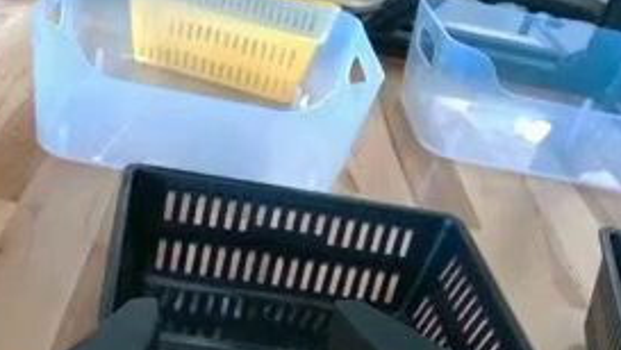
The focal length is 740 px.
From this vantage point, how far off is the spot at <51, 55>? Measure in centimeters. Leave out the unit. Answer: 38.3
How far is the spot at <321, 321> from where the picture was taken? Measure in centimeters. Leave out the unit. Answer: 34.3
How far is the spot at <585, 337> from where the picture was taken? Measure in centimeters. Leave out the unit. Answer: 38.4
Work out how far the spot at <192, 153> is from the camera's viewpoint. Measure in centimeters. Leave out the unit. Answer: 41.4
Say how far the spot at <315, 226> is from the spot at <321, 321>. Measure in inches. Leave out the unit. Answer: 1.8
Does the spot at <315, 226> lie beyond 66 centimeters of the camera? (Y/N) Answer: N
